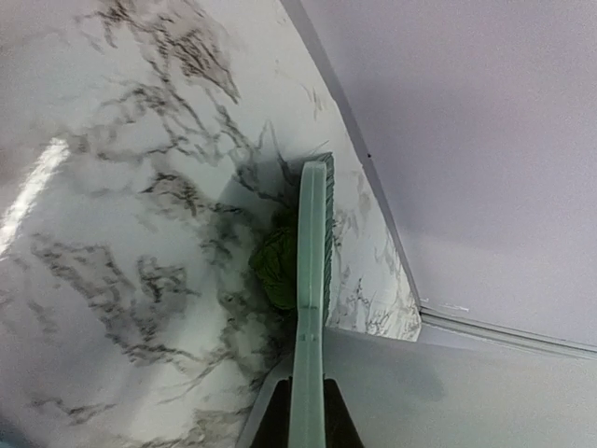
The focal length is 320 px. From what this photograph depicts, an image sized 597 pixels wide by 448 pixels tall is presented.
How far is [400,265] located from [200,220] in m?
0.33

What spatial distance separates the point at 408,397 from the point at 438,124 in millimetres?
193

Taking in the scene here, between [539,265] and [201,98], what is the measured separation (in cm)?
41.2

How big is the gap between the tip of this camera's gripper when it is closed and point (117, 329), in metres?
0.07

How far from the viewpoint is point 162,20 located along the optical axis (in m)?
0.09

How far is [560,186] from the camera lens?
207 millimetres

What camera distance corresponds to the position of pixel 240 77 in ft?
0.43

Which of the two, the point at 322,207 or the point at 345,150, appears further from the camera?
the point at 345,150

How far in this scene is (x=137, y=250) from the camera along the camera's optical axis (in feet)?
0.34

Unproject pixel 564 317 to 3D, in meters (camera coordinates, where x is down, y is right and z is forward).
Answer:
(0.157, 0.469, 0.418)

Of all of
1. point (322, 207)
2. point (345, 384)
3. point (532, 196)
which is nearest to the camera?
point (322, 207)

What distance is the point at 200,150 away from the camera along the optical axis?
0.400ft

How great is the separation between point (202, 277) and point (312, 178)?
65 mm

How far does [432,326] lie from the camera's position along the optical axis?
0.69 m

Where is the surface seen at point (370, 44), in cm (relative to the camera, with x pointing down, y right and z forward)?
(-12.4, 4.4, 18.3)

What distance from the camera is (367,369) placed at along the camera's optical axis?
16.5 centimetres

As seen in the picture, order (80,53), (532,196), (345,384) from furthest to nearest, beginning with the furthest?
1. (532,196)
2. (345,384)
3. (80,53)

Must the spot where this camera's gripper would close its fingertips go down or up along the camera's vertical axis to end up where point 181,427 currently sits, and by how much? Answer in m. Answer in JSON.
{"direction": "down", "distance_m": 0.047}

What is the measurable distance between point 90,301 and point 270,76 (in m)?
0.13

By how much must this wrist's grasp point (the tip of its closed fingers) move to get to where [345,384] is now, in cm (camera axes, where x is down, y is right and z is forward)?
(3.1, 2.2, 6.5)

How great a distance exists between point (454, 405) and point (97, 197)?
0.18 meters

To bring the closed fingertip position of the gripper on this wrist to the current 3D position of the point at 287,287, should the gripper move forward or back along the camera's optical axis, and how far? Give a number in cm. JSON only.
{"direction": "forward", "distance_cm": 6.5}

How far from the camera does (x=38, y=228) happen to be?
0.238 ft

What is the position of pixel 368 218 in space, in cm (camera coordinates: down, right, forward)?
(-1.0, 5.8, 28.1)

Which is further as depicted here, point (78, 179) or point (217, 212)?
point (217, 212)

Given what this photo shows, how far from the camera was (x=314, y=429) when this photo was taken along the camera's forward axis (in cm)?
6.7

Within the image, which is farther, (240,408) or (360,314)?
(360,314)
